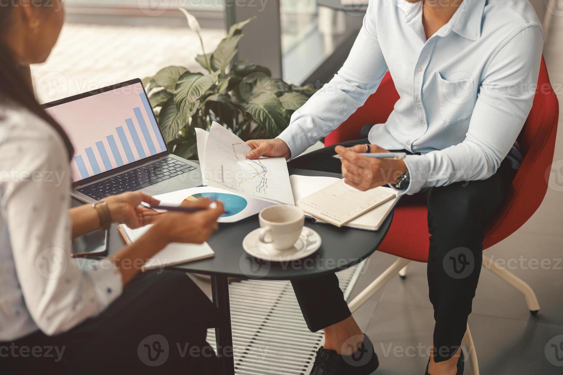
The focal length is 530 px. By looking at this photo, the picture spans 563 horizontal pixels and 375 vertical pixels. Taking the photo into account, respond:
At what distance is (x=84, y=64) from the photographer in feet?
8.00

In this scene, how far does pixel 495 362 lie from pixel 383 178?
2.99ft

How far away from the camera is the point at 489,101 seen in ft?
4.85

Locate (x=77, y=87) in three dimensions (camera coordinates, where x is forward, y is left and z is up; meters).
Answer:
(2.33, 0.90, 0.44)

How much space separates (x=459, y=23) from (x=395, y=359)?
1.12 meters

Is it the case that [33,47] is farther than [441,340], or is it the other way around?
[441,340]

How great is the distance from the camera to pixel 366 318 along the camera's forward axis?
6.72 feet

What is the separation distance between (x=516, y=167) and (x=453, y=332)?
0.56 meters

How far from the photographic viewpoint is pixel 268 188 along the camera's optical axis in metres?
1.32

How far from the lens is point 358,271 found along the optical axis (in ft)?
7.61

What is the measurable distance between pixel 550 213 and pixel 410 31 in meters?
1.58

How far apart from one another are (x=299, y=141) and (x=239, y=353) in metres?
0.82

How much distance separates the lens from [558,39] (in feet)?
16.5

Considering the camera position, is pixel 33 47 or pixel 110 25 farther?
pixel 110 25

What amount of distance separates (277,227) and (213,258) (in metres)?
0.16

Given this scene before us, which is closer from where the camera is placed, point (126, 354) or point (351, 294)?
point (126, 354)

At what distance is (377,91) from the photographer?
6.61 feet

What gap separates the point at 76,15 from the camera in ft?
7.43

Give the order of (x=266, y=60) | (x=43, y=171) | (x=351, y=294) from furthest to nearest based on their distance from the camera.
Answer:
(x=266, y=60)
(x=351, y=294)
(x=43, y=171)

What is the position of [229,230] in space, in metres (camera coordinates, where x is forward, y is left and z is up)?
(1.22, 0.12, -0.10)

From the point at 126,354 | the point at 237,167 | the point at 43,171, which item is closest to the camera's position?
the point at 43,171

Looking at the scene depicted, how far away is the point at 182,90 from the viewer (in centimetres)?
215

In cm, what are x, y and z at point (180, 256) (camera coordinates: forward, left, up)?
(110, 21, -14)
